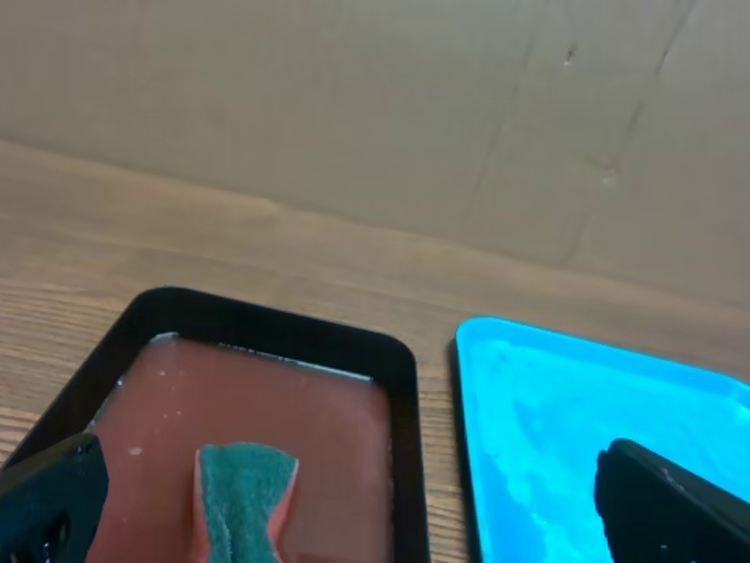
**Question:** left or right for the black-rimmed red-brown tray at [266, 383]
**Answer:** left

**Question:** To aim at the green sponge at [244, 499], where should the TCP go, across and up or down? Roughly is fine.
**Answer:** left by 0.05 m, then down by 0.12 m

**Question:** Given the gripper's current pointing direction, how far ahead of the fingertips is the green sponge at [244, 499]? Roughly is fine.
**Answer:** 0.10 m

**Question:** Would moving the gripper 0.5 m in its pointing direction leave it still before the black-rimmed red-brown tray at [266, 383]?
**Answer:** no

